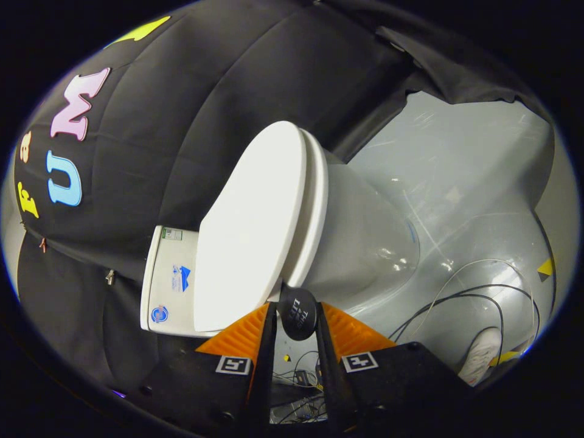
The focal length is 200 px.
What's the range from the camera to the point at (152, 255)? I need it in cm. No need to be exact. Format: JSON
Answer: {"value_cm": 45}
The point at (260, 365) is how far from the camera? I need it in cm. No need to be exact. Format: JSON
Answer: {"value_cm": 6}
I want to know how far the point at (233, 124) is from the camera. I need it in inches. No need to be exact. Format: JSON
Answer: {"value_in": 22}
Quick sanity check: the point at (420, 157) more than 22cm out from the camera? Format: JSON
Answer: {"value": true}
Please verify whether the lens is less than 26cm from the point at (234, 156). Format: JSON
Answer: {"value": false}
